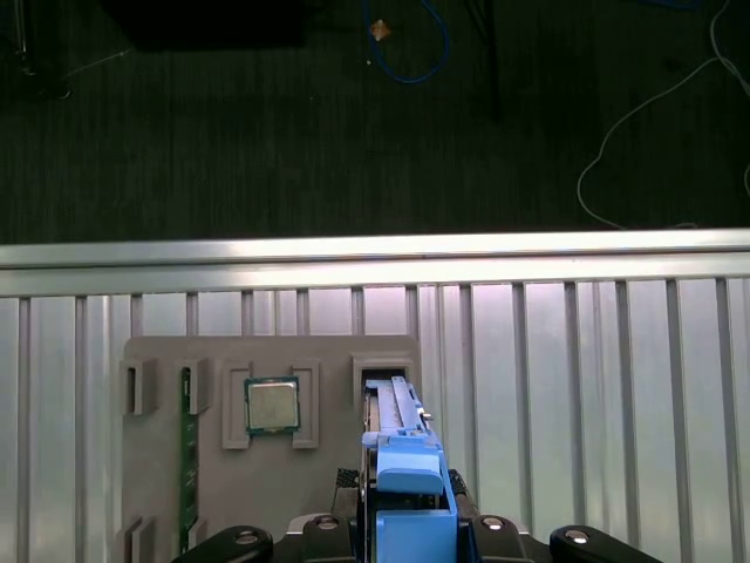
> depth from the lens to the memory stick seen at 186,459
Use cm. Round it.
30 cm, roughly.
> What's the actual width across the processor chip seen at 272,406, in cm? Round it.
Roughly 4 cm.
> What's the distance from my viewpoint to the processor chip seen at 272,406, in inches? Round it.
It's about 12 in away.
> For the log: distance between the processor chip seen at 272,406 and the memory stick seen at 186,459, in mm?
Somewhere around 64 mm.
